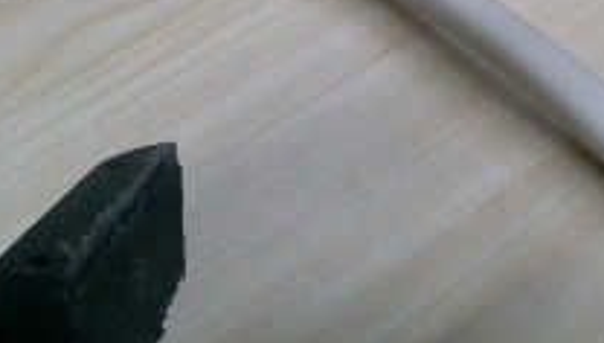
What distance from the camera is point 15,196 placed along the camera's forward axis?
0.145 m

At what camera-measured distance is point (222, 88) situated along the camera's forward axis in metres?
0.156

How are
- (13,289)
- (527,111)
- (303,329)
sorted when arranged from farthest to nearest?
(527,111)
(303,329)
(13,289)

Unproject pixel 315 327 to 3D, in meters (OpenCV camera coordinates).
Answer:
(0.003, 0.032, 0.130)

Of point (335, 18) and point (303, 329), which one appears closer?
point (303, 329)

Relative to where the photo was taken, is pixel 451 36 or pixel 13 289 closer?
pixel 13 289

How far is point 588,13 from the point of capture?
0.164 meters

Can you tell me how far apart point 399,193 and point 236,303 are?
0.141 feet

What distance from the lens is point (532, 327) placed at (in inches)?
5.07

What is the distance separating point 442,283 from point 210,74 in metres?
0.075

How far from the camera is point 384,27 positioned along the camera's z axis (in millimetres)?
164

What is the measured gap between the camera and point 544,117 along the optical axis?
15.0cm

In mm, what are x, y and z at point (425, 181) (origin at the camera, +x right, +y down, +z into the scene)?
(29, 2, 144)

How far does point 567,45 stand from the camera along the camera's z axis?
160 mm

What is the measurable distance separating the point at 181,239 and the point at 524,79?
0.302ft

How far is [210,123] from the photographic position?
0.498 feet

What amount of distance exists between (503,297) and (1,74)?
130mm

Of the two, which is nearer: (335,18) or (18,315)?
(18,315)

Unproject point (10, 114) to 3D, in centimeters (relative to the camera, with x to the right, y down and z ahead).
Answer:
(-6.8, -1.4, 15.4)

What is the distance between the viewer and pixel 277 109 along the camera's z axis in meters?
0.153

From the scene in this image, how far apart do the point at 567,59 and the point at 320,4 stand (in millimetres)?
65

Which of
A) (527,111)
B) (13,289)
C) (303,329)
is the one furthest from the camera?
(527,111)
